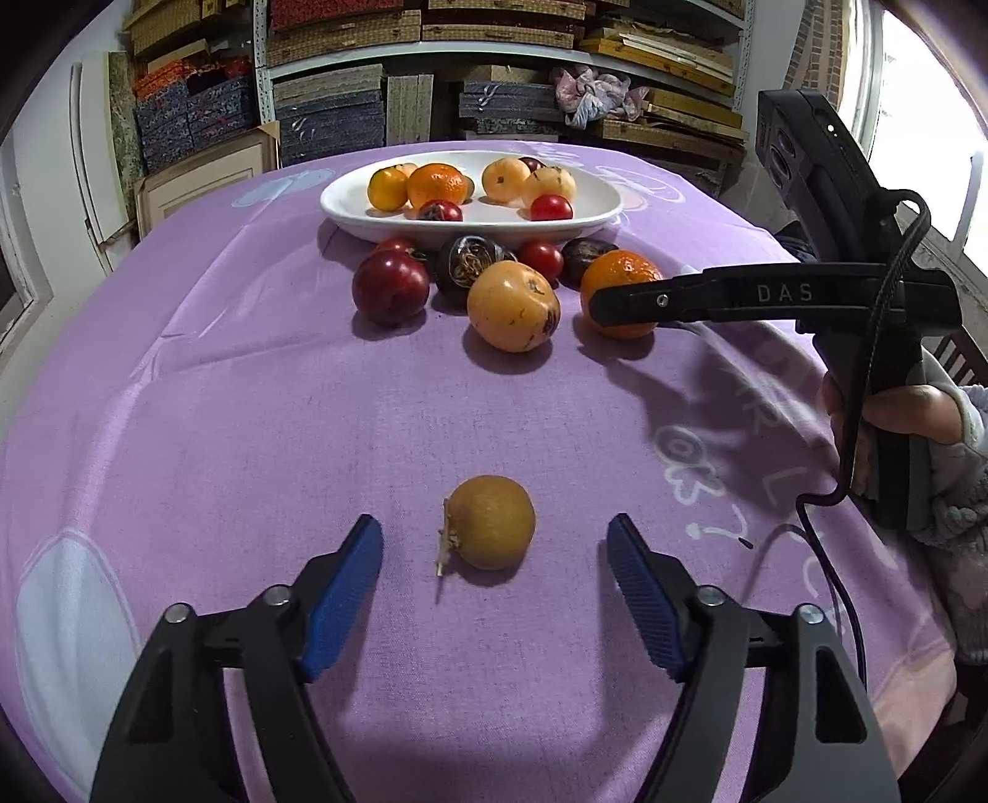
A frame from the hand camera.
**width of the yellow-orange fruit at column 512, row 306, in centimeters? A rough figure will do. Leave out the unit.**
4

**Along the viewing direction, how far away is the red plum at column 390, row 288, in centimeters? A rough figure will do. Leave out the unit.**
17

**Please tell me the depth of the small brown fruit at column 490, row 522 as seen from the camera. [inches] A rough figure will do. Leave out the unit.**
4

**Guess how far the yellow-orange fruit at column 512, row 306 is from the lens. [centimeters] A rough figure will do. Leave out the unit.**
16

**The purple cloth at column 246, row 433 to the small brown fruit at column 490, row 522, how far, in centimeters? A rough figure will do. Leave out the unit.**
12

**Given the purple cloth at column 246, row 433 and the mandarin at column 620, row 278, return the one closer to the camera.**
purple cloth

